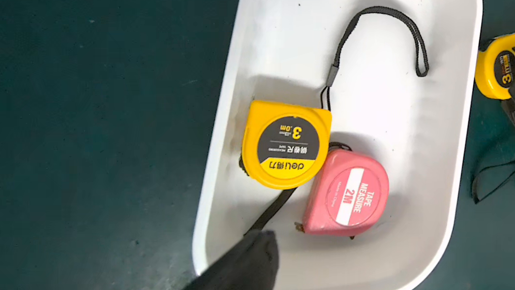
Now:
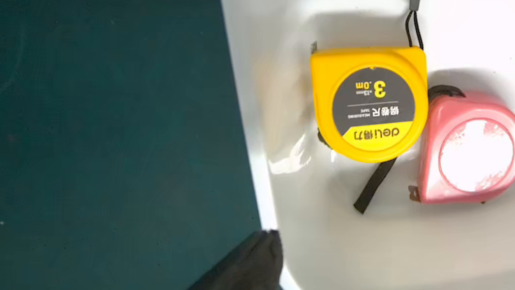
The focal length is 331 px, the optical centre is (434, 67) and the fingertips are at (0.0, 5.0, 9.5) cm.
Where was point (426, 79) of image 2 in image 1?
[329, 132]
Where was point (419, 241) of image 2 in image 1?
[296, 266]
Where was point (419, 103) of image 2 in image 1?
[322, 148]
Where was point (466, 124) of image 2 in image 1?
[350, 170]
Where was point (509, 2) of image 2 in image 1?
[390, 94]
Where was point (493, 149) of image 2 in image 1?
[366, 192]
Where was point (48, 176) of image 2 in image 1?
out of view
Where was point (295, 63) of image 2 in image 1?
[236, 105]
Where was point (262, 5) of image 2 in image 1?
[236, 59]
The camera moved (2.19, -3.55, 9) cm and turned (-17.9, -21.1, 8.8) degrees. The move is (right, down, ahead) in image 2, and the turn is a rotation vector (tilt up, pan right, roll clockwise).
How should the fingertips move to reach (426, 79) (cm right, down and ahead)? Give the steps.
Same point in image 1: (329, 132)
Lens distortion: small, but non-square pixels can throw off triangulation
Depth ≈ 16.4 cm
Right of the camera = (x - centre x) × depth / focal length = (426 - 434) × 16.4 / 331 = -0.4 cm
Down from the camera = (y - centre y) × depth / focal length = (79 - 67) × 16.4 / 331 = 0.6 cm
From the fingertips = (right, down, depth) - fingertips = (-0.4, 0.6, 16.4) - (0.0, 5.0, 9.5) = (-0.4, -4.4, 6.9) cm
If I closed now, would that point be between the fingertips? no
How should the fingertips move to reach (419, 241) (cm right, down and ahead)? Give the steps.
Same point in image 1: (296, 266)
Lens distortion: small
Without the rotation = (296, 266) rotated by (17.9, 21.1, -8.8) degrees = (452, 143)
Disparity in y = 143 - 241 = -98 px
Pixels from centre = 143 - 67 = 76 px
Depth = (focal length × move down - pixels from centre × move ahead) / disparity = (331 × (-3.55) - 76 × 9) / (-98) = (-1175.05 - 684) / (-98) = -1859.05 / (-98) = 19.0 cm
Right of the camera ≈ -0.9 cm
Down from the camera ≈ 9.3 cm
From the fingertips = (right, down, depth) - fingertips = (-0.9, 9.3, 19.0) - (0.0, 5.0, 9.5) = (-0.9, 4.3, 9.5) cm
If I closed now, would that point be between the fingertips? no
